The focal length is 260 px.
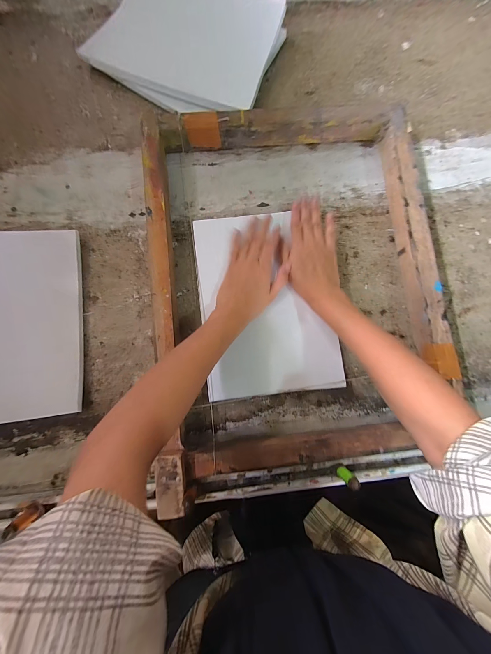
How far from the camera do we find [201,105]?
436 mm

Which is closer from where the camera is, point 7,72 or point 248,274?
point 248,274

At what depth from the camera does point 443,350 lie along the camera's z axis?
355 millimetres

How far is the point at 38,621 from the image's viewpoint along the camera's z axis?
118mm

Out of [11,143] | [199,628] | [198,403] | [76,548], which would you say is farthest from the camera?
[11,143]

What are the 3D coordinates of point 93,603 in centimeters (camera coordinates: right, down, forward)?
(-7.3, 13.3, 12.6)

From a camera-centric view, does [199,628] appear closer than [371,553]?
Yes

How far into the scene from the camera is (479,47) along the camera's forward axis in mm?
490

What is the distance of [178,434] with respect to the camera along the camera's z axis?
1.081 ft

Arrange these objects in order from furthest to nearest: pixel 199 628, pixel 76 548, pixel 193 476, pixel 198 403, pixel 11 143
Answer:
pixel 11 143
pixel 198 403
pixel 193 476
pixel 199 628
pixel 76 548

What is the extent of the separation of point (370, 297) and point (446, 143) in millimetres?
317

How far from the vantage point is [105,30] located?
17.45 inches

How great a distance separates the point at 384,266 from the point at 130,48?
568 millimetres

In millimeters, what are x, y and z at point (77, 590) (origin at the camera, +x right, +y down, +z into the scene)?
(-81, 127, 126)

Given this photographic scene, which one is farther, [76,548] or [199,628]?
[199,628]

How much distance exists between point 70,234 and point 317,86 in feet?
1.596

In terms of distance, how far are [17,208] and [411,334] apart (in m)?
0.646

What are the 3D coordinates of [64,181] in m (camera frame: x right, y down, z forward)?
(-0.290, -0.233, 0.421)

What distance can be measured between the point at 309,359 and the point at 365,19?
0.635 meters

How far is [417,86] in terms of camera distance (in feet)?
1.541

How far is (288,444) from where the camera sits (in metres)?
0.333

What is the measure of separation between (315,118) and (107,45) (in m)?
0.373

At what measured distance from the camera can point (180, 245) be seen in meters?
0.413
